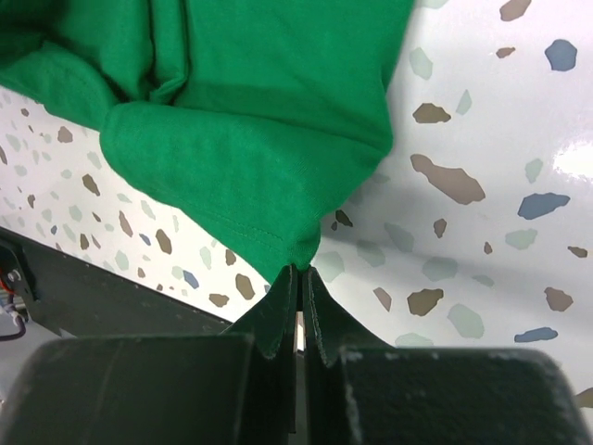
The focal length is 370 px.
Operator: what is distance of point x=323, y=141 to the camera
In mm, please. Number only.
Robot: 136
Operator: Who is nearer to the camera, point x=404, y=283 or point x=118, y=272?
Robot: point x=404, y=283
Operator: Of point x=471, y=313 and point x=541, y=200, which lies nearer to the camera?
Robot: point x=541, y=200
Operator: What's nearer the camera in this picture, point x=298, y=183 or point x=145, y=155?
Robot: point x=298, y=183
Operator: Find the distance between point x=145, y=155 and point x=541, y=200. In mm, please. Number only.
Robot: 158
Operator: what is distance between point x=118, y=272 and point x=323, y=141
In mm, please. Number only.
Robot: 246
